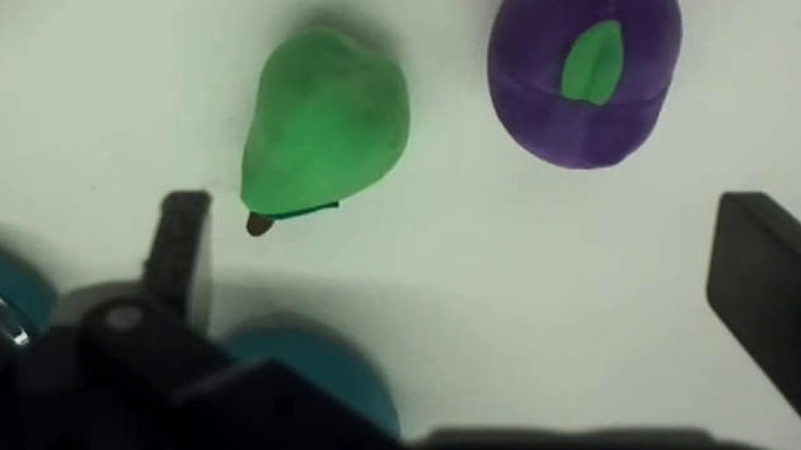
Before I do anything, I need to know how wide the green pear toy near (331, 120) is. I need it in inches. I'd put it at 2.3 in.
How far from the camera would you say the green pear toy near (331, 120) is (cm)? 33.8 cm.
